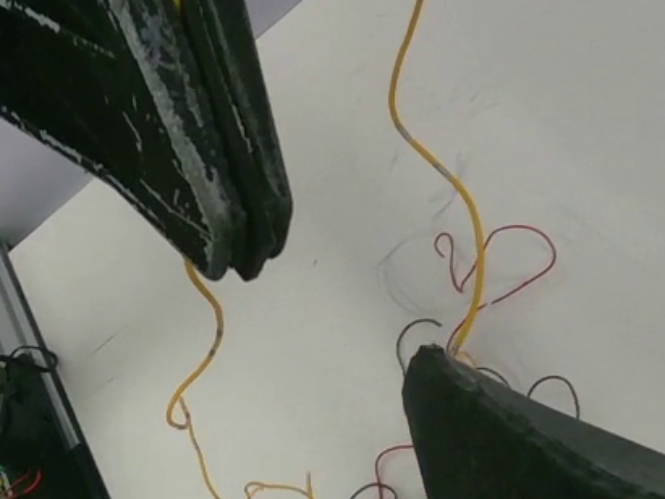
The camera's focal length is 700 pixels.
<question>Work out how far the spot at column 251, row 423 is from the spot at column 398, row 360.
(A) 0.133 metres (B) 0.081 metres (C) 0.049 metres</question>
<answer>(A)</answer>
<question>I'm trying to tell which is farther from the camera, the spot at column 110, row 99 or the spot at column 398, row 360.
(A) the spot at column 110, row 99 (B) the spot at column 398, row 360</question>
<answer>(B)</answer>
<question>Using depth, how far is the spot at column 408, row 70 from the spot at column 47, row 36?
(A) 1.769 metres (B) 1.046 metres (C) 0.366 metres (D) 0.619 metres</question>
<answer>(D)</answer>
<question>The spot at column 47, row 36 — depth?
(A) 0.474 metres (B) 0.238 metres (C) 0.119 metres (D) 0.060 metres</question>
<answer>(C)</answer>
<question>Compared with the spot at column 177, row 217, is the spot at column 251, row 423 closer to the camera?
(A) Yes (B) No</question>
<answer>(B)</answer>
